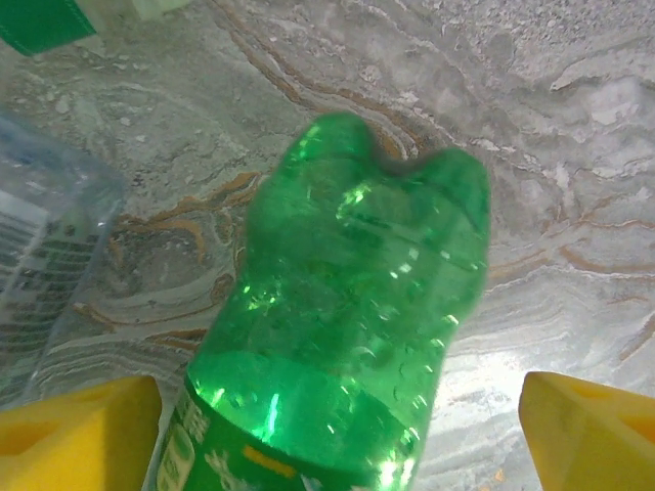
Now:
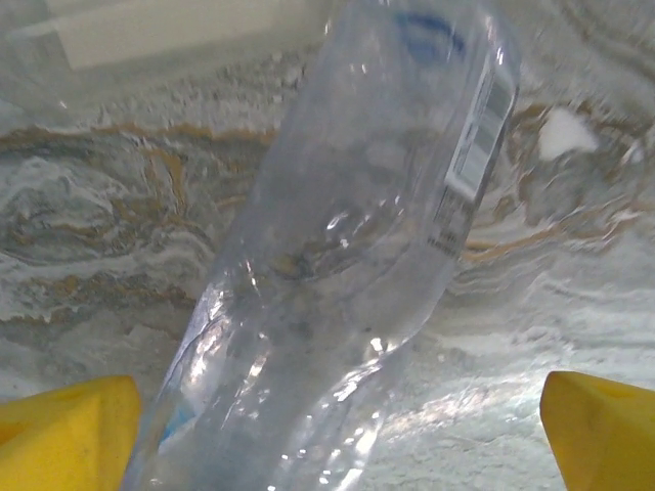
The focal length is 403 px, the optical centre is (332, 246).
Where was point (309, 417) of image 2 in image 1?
out of view
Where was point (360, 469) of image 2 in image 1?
out of view
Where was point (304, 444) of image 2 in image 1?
out of view
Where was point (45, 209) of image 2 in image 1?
out of view
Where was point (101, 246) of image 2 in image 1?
out of view
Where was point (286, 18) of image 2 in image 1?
out of view
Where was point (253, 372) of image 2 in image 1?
out of view
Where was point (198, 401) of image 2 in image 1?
out of view
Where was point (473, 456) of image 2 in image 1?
out of view
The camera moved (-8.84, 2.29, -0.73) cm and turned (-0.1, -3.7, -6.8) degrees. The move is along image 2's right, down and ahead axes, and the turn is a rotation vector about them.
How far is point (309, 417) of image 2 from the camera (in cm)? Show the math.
In image 1: out of view, so can't triangulate
Estimated depth ≈ 13.0 cm
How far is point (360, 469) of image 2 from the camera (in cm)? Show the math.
In image 1: out of view, so can't triangulate
Estimated depth ≈ 13.5 cm
